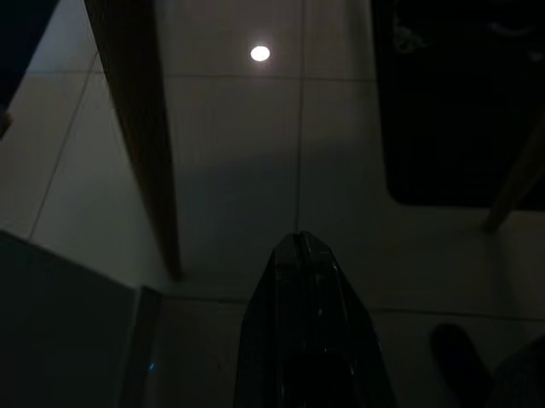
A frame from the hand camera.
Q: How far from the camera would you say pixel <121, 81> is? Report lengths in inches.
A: 12.0in
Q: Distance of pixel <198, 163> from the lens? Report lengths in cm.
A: 81.4cm
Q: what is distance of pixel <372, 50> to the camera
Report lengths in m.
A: 0.929m
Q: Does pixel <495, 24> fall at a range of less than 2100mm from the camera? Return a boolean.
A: true
